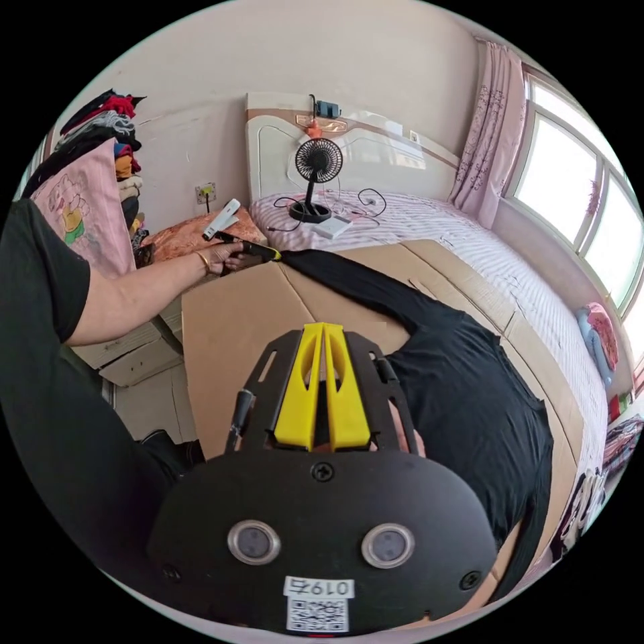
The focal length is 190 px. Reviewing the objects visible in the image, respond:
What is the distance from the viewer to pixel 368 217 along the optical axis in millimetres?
1042

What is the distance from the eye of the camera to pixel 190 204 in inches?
37.45

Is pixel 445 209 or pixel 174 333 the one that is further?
pixel 445 209

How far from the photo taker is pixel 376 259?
0.72 metres

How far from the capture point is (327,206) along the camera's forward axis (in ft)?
3.39

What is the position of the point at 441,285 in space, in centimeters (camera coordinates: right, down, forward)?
(48.2, -16.2, 66.9)

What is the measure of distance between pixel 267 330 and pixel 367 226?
850 millimetres

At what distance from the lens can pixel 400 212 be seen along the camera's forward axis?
4.163 ft

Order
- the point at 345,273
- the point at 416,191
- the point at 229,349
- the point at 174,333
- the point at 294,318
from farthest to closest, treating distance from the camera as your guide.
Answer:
the point at 416,191 → the point at 174,333 → the point at 345,273 → the point at 294,318 → the point at 229,349

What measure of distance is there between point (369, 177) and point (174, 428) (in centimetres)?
246.6

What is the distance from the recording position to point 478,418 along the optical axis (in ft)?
1.07

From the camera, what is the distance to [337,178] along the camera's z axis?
1.18 meters

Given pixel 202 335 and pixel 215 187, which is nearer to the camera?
pixel 202 335

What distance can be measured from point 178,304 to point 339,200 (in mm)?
1196

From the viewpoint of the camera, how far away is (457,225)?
4.657 feet

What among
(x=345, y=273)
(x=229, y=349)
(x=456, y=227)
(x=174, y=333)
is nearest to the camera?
(x=229, y=349)

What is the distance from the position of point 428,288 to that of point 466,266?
456mm

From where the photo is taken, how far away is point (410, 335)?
472 mm

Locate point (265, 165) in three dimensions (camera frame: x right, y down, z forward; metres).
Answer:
(-0.365, -1.001, 0.894)

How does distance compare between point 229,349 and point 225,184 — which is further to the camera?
point 225,184

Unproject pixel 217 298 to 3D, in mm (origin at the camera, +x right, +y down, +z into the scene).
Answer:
(-307, -78, 493)

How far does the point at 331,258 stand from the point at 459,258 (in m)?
0.79

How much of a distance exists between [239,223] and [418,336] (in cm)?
101.4
